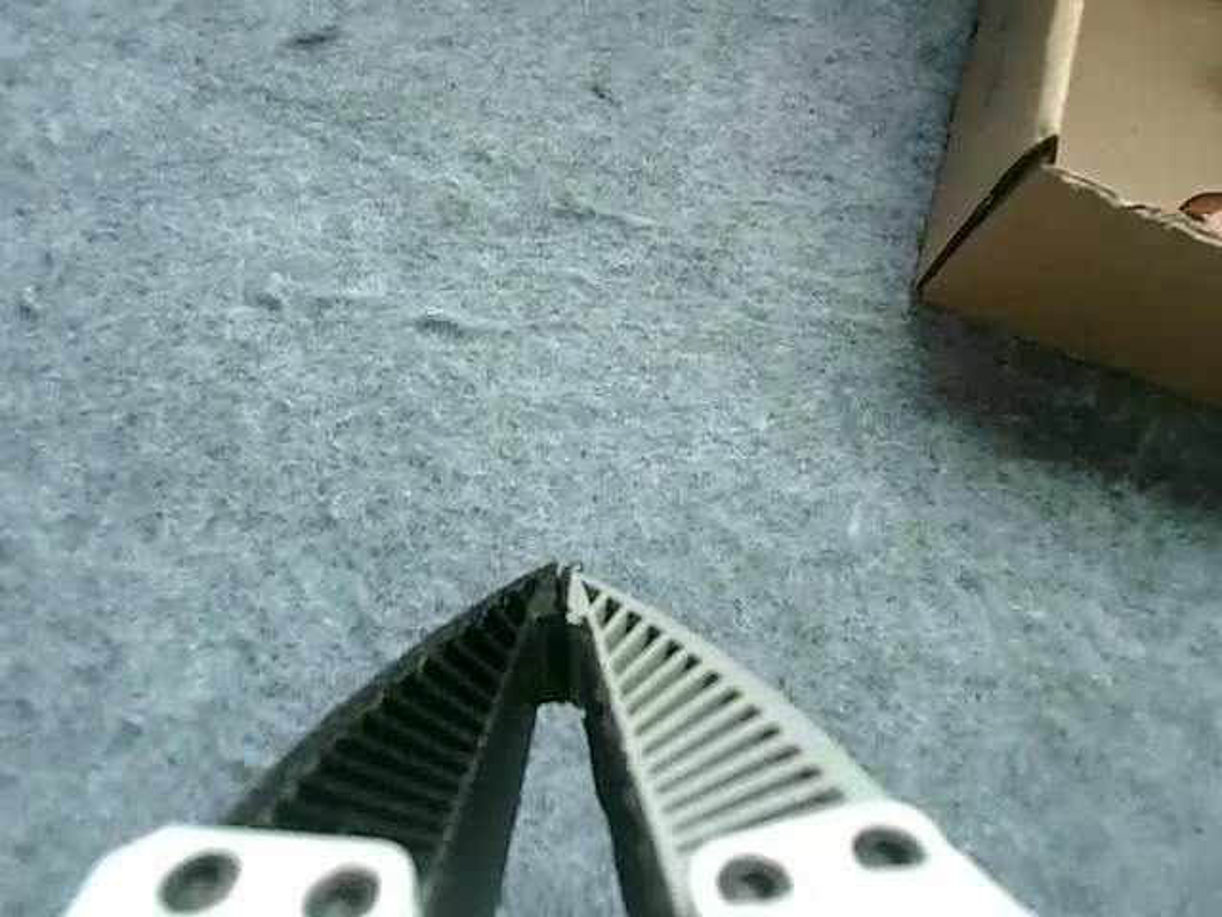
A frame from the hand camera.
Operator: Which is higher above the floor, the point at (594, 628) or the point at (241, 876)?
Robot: the point at (241, 876)
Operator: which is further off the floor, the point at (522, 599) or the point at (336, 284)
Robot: the point at (522, 599)
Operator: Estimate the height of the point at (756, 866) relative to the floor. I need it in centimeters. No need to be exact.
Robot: 8 centimeters
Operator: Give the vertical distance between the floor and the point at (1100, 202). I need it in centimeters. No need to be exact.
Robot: 5 centimeters
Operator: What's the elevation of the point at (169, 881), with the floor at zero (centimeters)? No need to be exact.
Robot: 8 centimeters
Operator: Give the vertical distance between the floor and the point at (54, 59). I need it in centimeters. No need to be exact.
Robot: 0 centimeters
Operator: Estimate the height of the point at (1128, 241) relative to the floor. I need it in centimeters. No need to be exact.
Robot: 4 centimeters
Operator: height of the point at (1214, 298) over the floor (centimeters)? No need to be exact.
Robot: 3 centimeters
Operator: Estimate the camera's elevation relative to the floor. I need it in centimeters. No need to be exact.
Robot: 16 centimeters
